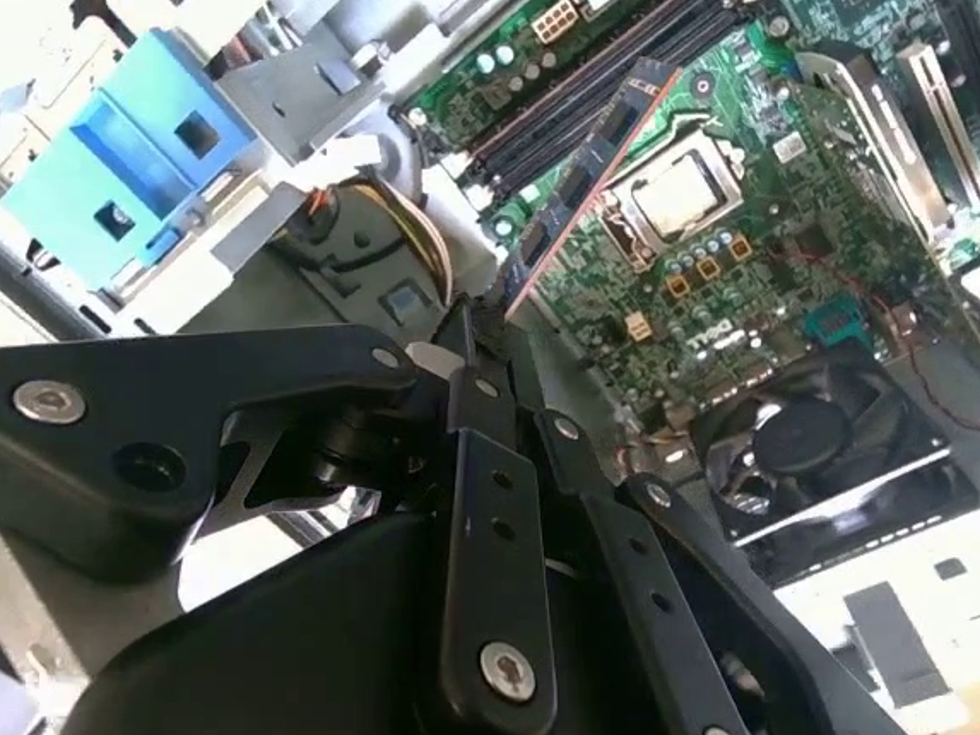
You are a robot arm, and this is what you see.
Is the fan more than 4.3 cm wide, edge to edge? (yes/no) Yes.
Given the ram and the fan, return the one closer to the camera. The ram.
